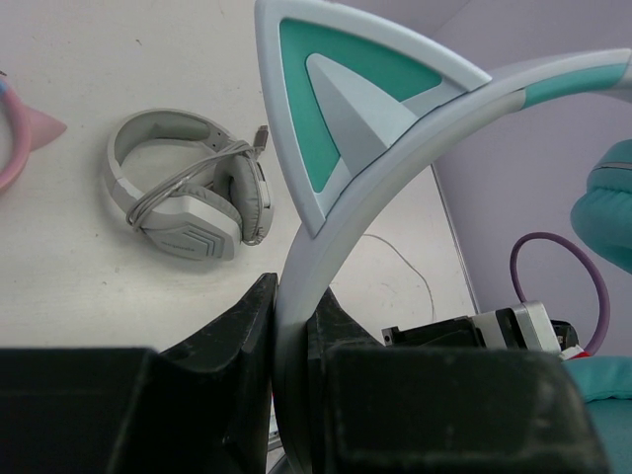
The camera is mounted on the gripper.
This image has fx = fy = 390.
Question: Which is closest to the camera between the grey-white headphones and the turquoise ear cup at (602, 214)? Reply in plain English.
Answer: Depth-wise, of the grey-white headphones and the turquoise ear cup at (602, 214), the nearer is the turquoise ear cup.

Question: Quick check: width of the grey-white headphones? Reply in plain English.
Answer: For the grey-white headphones, the width is 184 millimetres.

